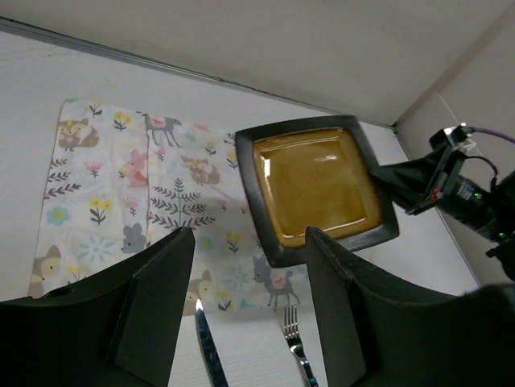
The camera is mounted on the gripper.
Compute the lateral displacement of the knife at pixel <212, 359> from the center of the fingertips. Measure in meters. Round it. 0.05 m to the left
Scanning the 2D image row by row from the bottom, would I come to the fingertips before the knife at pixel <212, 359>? no
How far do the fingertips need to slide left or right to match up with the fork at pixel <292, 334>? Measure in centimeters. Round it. 5 cm to the right
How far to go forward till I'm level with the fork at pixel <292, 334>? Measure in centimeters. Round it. 5 cm
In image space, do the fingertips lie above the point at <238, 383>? yes
